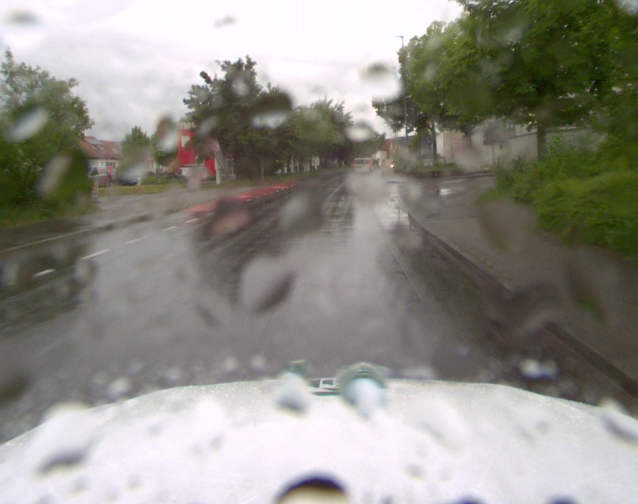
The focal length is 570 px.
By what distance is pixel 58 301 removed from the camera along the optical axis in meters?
16.6

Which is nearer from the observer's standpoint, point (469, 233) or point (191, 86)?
point (469, 233)

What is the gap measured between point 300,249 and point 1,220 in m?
8.64

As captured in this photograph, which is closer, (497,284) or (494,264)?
(497,284)

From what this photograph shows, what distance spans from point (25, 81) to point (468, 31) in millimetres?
21208

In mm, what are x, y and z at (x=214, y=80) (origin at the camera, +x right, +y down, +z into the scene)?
(-7670, -12472, 41011)

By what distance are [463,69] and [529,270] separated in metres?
9.23

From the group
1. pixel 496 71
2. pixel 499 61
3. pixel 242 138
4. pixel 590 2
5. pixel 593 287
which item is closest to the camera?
pixel 593 287

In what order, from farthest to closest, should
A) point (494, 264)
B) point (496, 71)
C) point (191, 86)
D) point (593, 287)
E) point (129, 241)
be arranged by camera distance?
point (191, 86), point (496, 71), point (129, 241), point (494, 264), point (593, 287)

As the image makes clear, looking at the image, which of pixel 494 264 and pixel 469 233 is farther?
pixel 469 233

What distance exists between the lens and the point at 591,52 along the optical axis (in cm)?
1569

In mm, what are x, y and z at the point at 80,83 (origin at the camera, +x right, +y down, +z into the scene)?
(-11868, -8278, 27759)

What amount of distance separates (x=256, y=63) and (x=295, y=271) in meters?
37.5

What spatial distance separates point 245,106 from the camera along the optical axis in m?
39.6

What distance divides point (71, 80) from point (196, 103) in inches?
579

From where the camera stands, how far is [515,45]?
630 inches

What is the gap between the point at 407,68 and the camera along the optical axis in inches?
1623

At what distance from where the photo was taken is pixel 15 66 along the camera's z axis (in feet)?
88.6

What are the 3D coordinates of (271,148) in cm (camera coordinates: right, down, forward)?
(-339, -745, 4111)

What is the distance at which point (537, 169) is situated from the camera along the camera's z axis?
13.3m

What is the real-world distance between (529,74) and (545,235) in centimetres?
681

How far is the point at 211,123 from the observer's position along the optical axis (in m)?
40.0

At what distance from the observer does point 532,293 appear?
6023 millimetres
